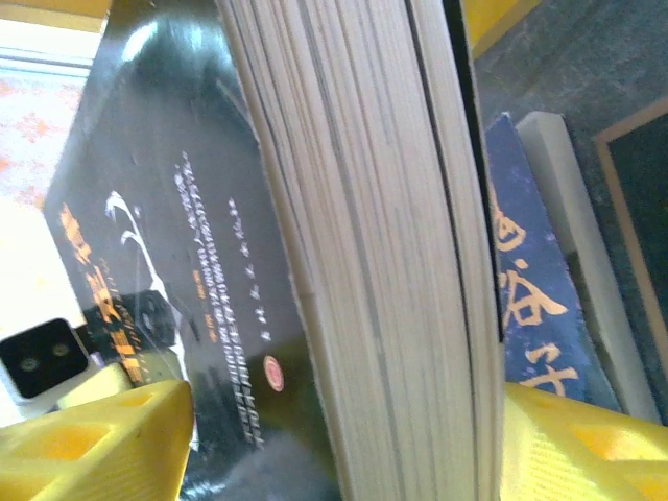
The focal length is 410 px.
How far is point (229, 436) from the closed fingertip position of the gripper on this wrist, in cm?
3.2

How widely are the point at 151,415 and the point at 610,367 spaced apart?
6.76 inches

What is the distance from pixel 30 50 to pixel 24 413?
76.4cm

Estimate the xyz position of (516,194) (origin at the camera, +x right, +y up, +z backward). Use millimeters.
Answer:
(86, 25, -197)

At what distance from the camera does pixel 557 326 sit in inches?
7.38

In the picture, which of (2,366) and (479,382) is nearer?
(479,382)

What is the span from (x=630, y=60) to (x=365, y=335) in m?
0.186

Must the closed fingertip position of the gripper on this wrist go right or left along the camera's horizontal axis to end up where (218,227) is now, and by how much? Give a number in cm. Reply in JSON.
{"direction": "left", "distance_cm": 2.2}

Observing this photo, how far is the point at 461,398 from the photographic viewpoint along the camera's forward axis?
7.4cm

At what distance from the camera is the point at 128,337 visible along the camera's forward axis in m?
0.160

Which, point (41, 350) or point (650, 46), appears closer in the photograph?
point (650, 46)

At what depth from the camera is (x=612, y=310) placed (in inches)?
6.60

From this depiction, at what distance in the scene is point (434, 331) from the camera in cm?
7.0

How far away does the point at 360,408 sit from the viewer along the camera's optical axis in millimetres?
67

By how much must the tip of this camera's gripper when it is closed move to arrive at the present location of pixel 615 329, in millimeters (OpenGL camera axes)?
(112, 2, -71)

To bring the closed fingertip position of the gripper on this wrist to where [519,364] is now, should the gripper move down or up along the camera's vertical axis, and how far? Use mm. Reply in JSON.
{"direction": "down", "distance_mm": 27}

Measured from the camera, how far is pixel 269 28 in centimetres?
5.6

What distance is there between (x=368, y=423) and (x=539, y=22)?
0.230 meters

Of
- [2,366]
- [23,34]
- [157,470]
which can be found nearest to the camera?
[157,470]

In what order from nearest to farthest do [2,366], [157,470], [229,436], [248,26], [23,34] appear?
[248,26] → [157,470] → [229,436] → [2,366] → [23,34]

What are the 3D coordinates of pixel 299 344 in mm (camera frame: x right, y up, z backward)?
(-6, -16, -65)

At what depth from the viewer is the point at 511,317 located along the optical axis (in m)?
0.216

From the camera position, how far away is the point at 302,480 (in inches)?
3.07

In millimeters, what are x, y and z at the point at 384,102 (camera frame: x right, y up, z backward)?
(7, 22, -62)

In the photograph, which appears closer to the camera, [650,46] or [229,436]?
[229,436]

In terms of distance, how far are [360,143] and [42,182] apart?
856 millimetres

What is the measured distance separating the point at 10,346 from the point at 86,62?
0.713m
